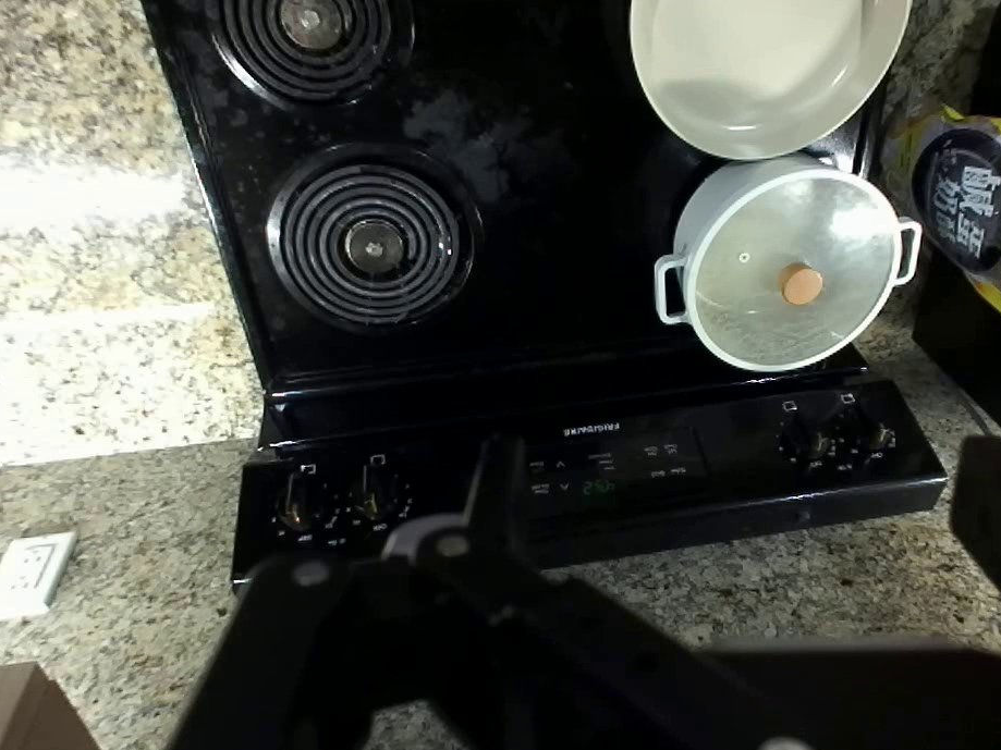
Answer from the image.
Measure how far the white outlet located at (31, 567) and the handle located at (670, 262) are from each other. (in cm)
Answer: approx 75.4 centimetres
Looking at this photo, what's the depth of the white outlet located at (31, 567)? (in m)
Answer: Depth: 0.856 metres.
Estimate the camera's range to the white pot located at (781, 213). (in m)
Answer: Roughly 0.842 metres.
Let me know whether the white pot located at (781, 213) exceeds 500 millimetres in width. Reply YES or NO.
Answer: NO
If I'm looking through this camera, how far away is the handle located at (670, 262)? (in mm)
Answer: I'd say 823 millimetres.
